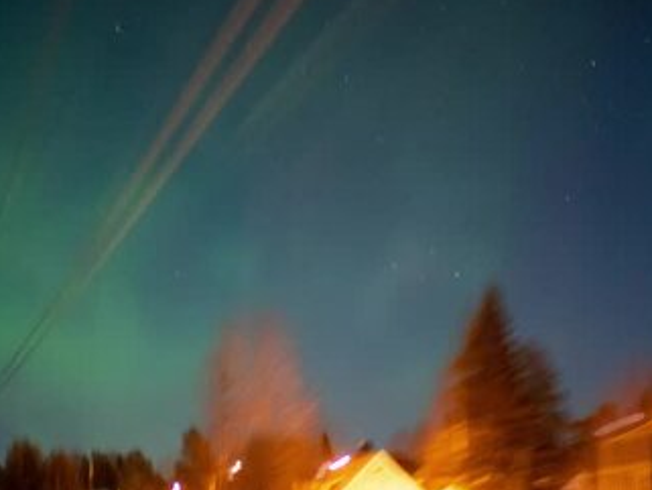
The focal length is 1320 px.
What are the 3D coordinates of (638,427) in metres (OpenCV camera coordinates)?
(4.46, 2.60, 18.83)

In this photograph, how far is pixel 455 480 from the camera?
22.2 meters

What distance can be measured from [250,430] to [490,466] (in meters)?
4.00

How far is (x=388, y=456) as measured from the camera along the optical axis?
27.2 metres

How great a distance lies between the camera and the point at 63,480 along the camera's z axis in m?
45.2

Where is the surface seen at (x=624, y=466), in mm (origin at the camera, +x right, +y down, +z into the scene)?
(4193, 3109, 18547)

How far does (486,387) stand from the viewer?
22650mm

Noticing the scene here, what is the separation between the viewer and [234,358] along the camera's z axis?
21.4 m

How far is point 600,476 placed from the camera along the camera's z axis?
19.6 metres

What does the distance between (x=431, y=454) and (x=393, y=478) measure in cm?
226

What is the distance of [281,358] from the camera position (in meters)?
21.6

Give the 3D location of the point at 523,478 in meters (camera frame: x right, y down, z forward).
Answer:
(3.17, 3.76, 21.24)

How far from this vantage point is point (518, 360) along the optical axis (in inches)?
902

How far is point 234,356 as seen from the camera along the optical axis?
21.4 meters

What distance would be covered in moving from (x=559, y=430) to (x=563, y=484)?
1.78 metres

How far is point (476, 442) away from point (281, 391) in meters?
3.48
